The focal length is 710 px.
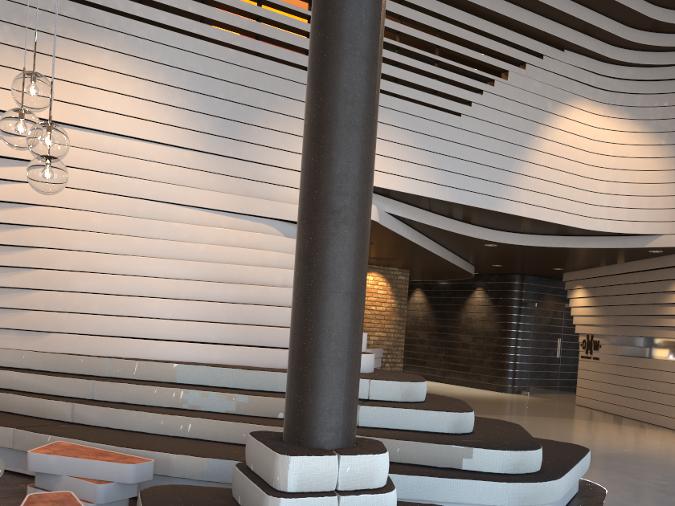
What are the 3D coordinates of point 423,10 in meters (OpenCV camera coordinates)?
(1.00, -2.82, 8.71)

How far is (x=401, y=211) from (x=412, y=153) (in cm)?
83

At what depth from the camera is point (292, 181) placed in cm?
749

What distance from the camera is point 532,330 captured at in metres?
15.9

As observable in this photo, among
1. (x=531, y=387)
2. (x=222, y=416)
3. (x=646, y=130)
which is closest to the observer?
(x=222, y=416)

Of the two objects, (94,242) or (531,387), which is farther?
(531,387)

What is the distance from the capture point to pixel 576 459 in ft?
18.1

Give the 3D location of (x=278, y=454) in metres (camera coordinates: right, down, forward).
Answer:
(-0.27, 0.93, 3.18)

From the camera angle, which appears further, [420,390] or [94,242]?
[94,242]

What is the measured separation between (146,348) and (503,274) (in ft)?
38.9

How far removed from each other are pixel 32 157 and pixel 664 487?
6373 mm

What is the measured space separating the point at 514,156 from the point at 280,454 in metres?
7.04

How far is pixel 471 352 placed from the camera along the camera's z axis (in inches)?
660

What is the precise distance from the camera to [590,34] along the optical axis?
997 cm

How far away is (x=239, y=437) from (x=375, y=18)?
9.92ft

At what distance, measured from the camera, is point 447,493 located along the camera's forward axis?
177 inches

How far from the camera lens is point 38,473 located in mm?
4448

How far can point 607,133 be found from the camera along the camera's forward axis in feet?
34.0

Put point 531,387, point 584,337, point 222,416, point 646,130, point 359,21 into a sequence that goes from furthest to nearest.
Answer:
point 531,387, point 584,337, point 646,130, point 222,416, point 359,21

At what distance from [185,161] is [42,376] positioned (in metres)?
2.38

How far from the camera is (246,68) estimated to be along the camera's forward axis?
725cm

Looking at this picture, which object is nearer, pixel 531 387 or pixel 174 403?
pixel 174 403

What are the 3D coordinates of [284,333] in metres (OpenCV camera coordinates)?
(-0.45, 0.70, 6.07)
